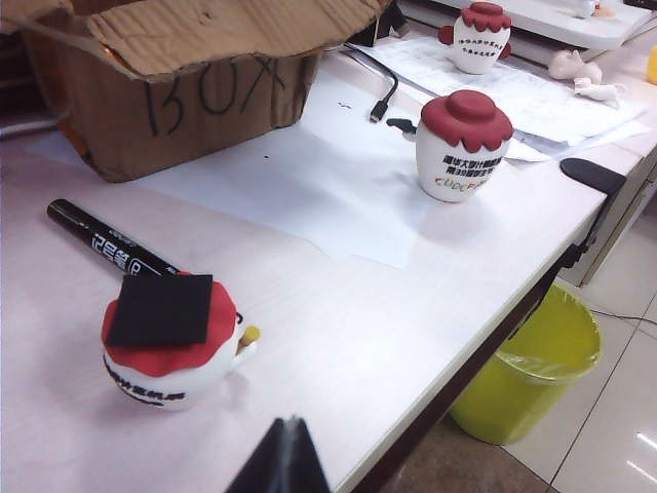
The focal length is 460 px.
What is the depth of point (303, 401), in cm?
21.9
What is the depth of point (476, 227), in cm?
33.5
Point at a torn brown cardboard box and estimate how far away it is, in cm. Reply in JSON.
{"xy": [133, 110], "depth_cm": 30.0}
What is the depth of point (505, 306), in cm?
28.2
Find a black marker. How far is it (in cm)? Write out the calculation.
Pixel: (130, 257)
Edge pixels: (102, 255), (117, 232)
Apparent span = √((117 − 102)² + (255 − 232)²) = 27 px
Actual span ≈ 1.5 cm
Distance = focal length × actual span ÷ apparent span = 460 × 1.5 ÷ 27 = 25.6 cm
